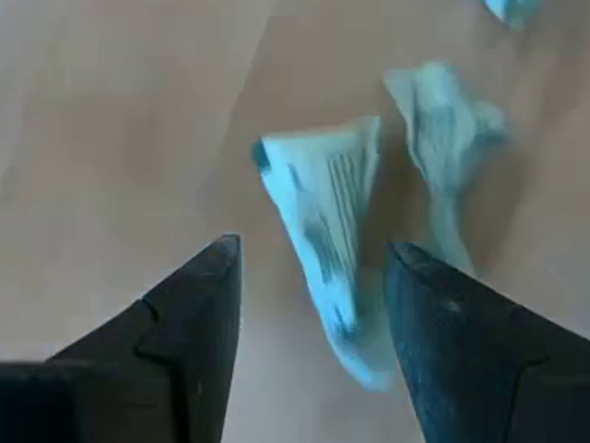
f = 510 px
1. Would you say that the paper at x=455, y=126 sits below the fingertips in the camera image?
No.
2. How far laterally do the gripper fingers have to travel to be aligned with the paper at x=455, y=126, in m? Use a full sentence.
The lateral move that lines the hand up with the paper at x=455, y=126 is 0.028 meters right.
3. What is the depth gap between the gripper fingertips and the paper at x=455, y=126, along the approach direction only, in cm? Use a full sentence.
The axial distance from the jaws to the paper at x=455, y=126 is 0.6 centimeters.
